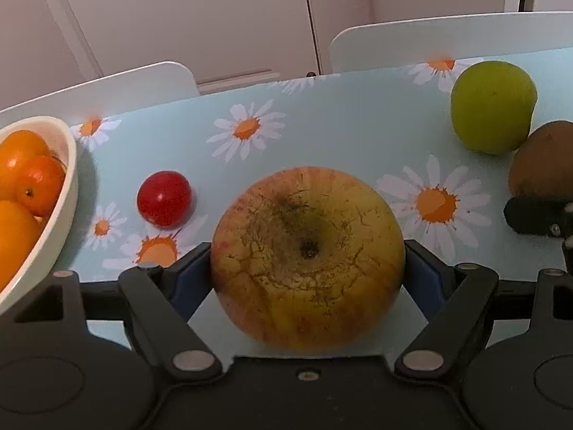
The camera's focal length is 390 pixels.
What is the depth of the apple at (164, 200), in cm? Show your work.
Physical size ≈ 3.2 cm
Edges: (164, 170), (164, 227)
Apparent size = 227 − 170 = 57 px
Distance = focal length × physical size / apparent size = 390 × 3.2 / 57 = 21.9 cm
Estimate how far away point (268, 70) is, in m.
1.309
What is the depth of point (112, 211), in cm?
23.1
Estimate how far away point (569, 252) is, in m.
0.103
